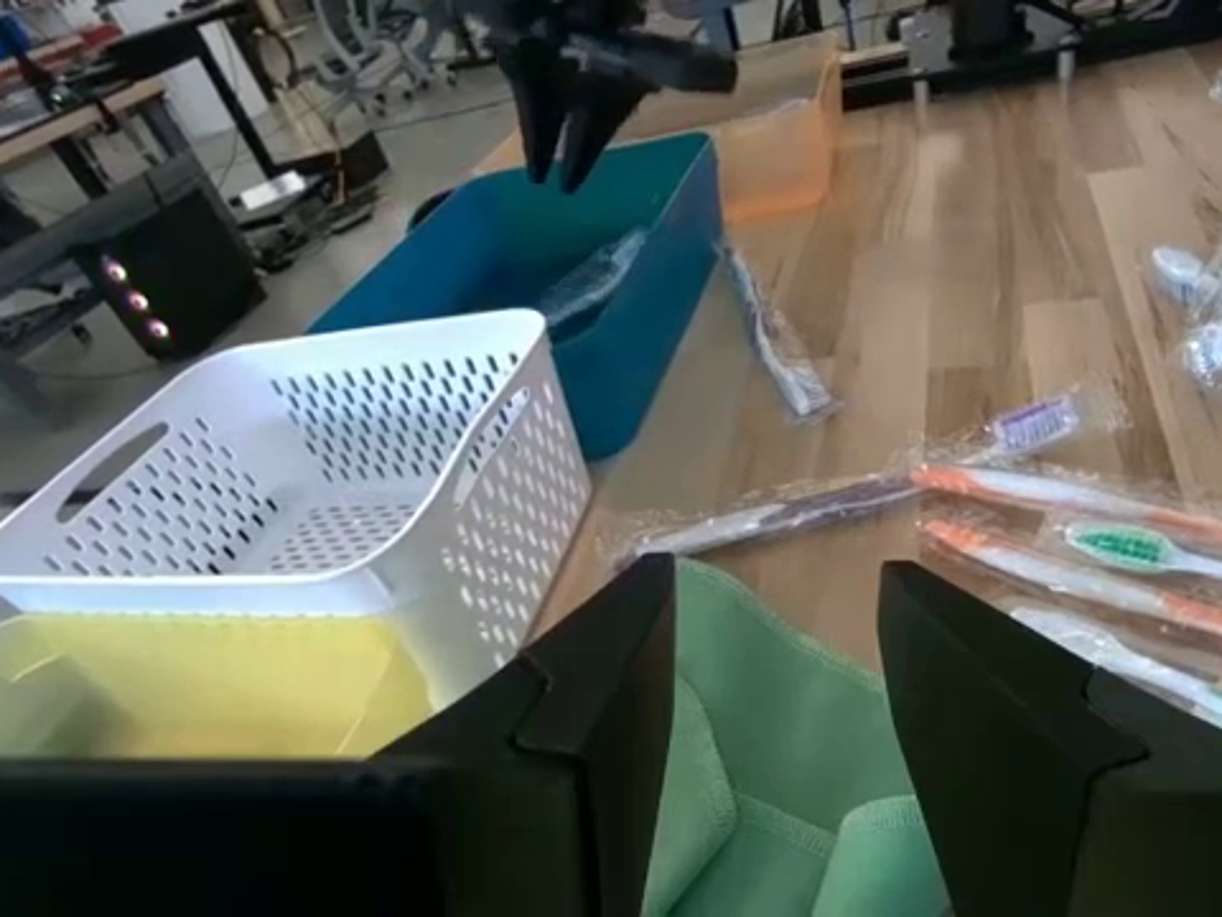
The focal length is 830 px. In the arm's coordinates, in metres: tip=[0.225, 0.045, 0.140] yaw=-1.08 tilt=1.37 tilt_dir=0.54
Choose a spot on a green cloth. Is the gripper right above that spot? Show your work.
Green cloth: at (810, 844)
Spot straight below the gripper: below the picture
Error right in the picture ≈ -0.014 m
Error up in the picture ≈ 0.050 m
Picture right, in the arm's axes = (cos(yaw), sin(yaw)) = (cos(-1.08), sin(-1.08)) = (0.471, -0.882)
Picture up, in the arm's axes = (-sin(yaw), cos(yaw)) = (0.882, 0.471)
Move = error right · picture right + error up · picture up = -0.014 · (0.471, -0.882) + 0.050 · (0.882, 0.471) = (0.038, 0.036) m
New position = tip + move = (0.225, 0.045) + (0.038, 0.036) = (0.263, 0.081) m
Length of the move = √(0.038² + 0.036²) = 0.052 m
Lined up (within 0.02 m)? 0.052 ≥ 0.02, so no
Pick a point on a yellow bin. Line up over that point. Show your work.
Yellow bin: at (75, 686)
Spot straight below the gripper: below the picture
Error right in the picture ≈ -0.272 m
Error up in the picture ≈ 0.126 m
Picture right, in the arm's axes = (cos(yaw), sin(yaw)) = (cos(-1.08), sin(-1.08)) = (0.471, -0.882)
Picture up, in the arm's axes = (-sin(yaw), cos(yaw)) = (0.882, 0.471)
Move = error right · picture right + error up · picture up = -0.272 · (0.471, -0.882) + 0.126 · (0.882, 0.471) = (-0.017, 0.299) m
New position = tip + move = (0.225, 0.045) + (-0.017, 0.299) = (0.208, 0.344) m
Length of the move = √((-0.017)² + 0.299²) = 0.299 m
Already lined up (within 0.02 m)? 0.299 ≥ 0.02, so no
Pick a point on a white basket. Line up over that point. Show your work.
White basket: at (352, 469)
Spot straight below the gripper: below the picture
Error right in the picture ≈ -0.218 m
Error up in the picture ≈ 0.263 m
Picture right, in the arm's axes = (cos(yaw), sin(yaw)) = (cos(-1.08), sin(-1.08)) = (0.471, -0.882)
Picture up, in the arm's axes = (-sin(yaw), cos(yaw)) = (0.882, 0.471)
Move = error right · picture right + error up · picture up = -0.218 · (0.471, -0.882) + 0.263 · (0.882, 0.471) = (0.129, 0.316) m
New position = tip + move = (0.225, 0.045) + (0.129, 0.316) = (0.354, 0.361) m
Length of the move = √(0.129² + 0.316²) = 0.341 m
Already lined up (within 0.02 m)? 0.341 ≥ 0.02, so no
